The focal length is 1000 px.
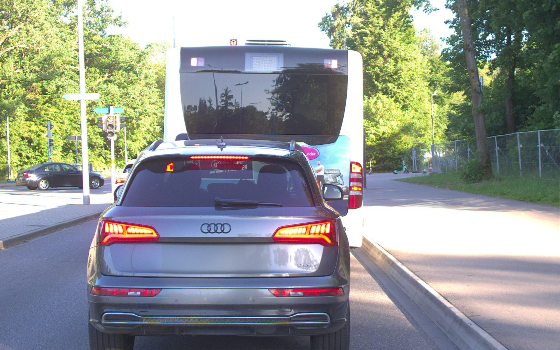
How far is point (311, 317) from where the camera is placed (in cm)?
647

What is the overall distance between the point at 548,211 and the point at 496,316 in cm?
1402

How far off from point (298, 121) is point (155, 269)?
19.5ft

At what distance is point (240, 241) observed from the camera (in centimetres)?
660

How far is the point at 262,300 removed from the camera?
6.49 metres

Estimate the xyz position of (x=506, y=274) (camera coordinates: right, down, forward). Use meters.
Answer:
(2.58, 1.15, 11.27)

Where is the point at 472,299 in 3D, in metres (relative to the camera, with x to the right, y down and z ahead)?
(1.83, 1.20, 9.41)

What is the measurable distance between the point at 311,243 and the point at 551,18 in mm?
35912

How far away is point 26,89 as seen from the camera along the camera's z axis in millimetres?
68391

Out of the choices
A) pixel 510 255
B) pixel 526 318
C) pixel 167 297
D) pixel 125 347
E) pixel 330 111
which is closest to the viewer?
pixel 167 297

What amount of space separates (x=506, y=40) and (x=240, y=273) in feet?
140

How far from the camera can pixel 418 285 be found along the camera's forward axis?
11.0 meters

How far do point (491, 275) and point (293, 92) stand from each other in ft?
10.6

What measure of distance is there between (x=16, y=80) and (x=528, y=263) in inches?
2374

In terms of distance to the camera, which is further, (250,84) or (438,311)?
(250,84)

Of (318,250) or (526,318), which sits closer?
(318,250)

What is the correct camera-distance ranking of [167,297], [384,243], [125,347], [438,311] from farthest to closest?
[384,243] > [438,311] > [125,347] > [167,297]

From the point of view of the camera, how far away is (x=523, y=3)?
4162 cm

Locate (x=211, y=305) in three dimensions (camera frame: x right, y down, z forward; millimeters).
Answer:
(-432, 862, 6472)

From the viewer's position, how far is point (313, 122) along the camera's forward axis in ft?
40.4

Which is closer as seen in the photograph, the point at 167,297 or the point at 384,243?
the point at 167,297

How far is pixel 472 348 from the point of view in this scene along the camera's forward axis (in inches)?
306

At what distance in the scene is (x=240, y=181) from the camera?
6598mm
